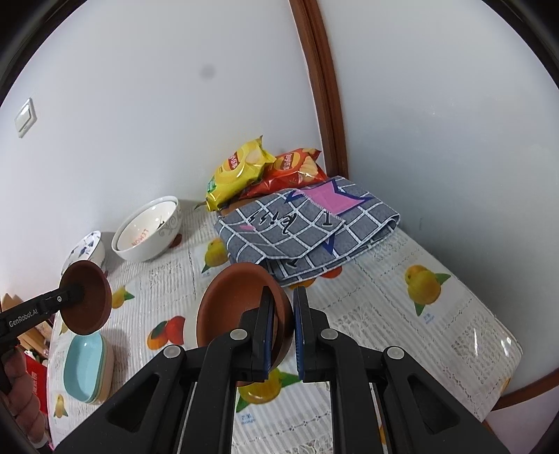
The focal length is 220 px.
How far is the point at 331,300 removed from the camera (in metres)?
0.27

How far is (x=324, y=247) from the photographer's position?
31.6 centimetres

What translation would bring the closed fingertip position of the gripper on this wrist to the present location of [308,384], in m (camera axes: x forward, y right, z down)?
(0.067, 0.026, 0.124)

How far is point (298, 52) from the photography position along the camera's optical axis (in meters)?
0.42

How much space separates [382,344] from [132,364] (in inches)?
14.26

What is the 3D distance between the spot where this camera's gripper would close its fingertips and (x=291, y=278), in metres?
0.16

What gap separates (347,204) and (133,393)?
0.37 metres

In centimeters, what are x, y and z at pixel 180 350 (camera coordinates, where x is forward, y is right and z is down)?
(6.4, -3.8, 4.1)

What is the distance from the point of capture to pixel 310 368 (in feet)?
0.21

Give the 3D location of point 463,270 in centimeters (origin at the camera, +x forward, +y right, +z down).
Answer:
(33.1, 37.4, 6.8)

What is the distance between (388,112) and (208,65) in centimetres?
42.8

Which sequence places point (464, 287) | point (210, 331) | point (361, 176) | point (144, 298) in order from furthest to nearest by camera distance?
point (361, 176) > point (144, 298) > point (464, 287) > point (210, 331)

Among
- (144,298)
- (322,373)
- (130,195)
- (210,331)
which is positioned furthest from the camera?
(130,195)

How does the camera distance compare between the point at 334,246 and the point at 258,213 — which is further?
the point at 258,213

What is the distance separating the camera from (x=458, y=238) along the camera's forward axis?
0.33 metres

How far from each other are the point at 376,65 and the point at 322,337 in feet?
1.61

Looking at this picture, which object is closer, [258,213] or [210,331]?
[210,331]

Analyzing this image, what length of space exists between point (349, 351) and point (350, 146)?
0.59m

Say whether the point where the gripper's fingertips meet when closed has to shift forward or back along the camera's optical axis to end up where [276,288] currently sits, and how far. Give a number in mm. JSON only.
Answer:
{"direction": "back", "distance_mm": 22}

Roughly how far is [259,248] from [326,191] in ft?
0.59

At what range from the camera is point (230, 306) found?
0.12 meters

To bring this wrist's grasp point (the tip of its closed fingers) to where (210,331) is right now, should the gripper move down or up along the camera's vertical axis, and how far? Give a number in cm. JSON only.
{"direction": "down", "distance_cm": 2.1}

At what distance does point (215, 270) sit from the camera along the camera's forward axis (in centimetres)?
35.3

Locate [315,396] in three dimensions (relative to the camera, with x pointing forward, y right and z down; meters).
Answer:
(0.184, 0.033, 0.169)

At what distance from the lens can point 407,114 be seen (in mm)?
316

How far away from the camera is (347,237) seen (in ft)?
1.03

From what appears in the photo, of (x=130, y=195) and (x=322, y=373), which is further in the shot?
(x=130, y=195)
